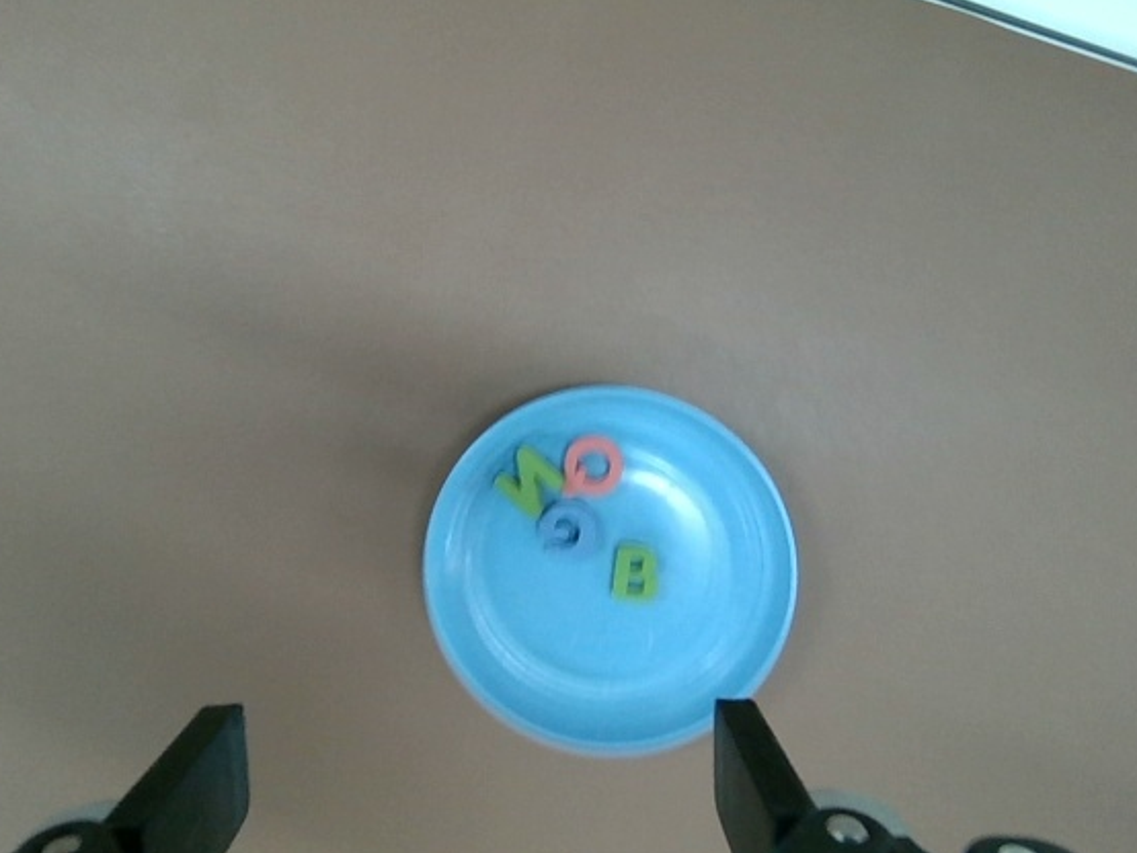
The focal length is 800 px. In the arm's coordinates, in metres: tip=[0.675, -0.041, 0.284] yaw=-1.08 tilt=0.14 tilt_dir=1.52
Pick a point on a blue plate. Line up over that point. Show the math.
Blue plate: at (612, 554)
Spot straight below the gripper: (566, 510)
Offset right in the picture ≈ 0.025 m
Offset up in the picture ≈ -0.026 m
Picture right, in the arm's axes = (cos(yaw), sin(yaw)) = (cos(-1.08), sin(-1.08)) = (0.471, -0.882)
Picture up, in the arm's axes = (-sin(yaw), cos(yaw)) = (0.882, 0.471)
Move = offset right × picture right + offset up × picture up = 0.025 × (0.471, -0.882) + (-0.026) × (0.882, 0.471) = (-0.011, -0.034) m
New position = tip + move = (0.675, -0.041) + (-0.011, -0.034) = (0.664, -0.075) m
Distance to move = √((-0.011)² + (-0.034)²) = 0.036 m
Lined up to begin with (within 0.02 m)? 0.036 ≥ 0.02, so no
